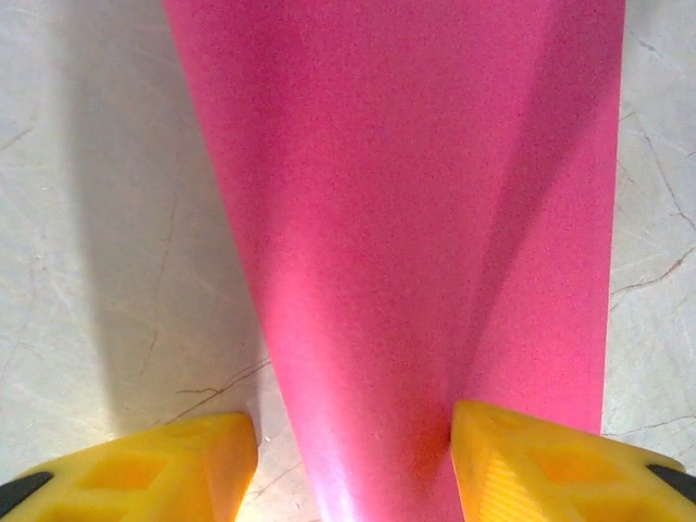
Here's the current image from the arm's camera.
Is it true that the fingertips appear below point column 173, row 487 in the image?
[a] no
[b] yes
a
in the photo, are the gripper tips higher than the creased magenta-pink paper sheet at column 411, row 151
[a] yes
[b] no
b
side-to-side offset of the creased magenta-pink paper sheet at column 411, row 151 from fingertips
right by 12 mm
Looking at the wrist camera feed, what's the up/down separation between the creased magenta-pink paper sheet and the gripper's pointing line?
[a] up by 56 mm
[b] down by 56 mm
a
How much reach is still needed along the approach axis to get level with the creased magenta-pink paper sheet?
13 mm
